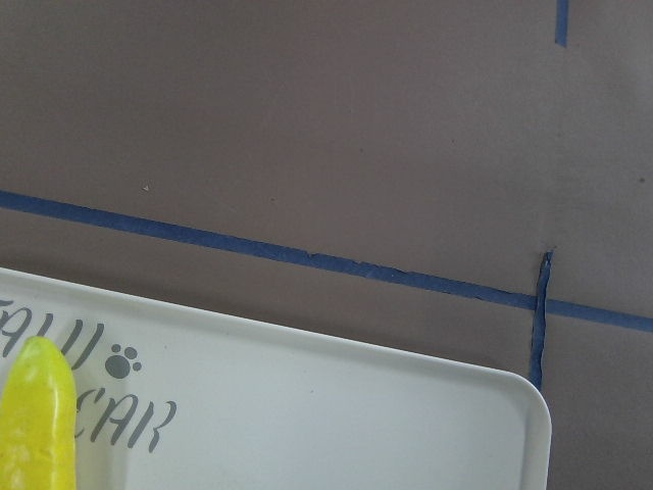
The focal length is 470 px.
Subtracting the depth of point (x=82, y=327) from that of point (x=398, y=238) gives 4.5 centimetres.
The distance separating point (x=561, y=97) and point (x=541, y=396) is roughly 22.3 centimetres.
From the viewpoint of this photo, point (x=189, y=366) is 28.3 centimetres away.
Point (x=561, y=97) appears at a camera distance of 36.3 centimetres.
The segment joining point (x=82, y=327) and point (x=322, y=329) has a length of 14.2 centimetres.
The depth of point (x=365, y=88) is 33.5 centimetres.
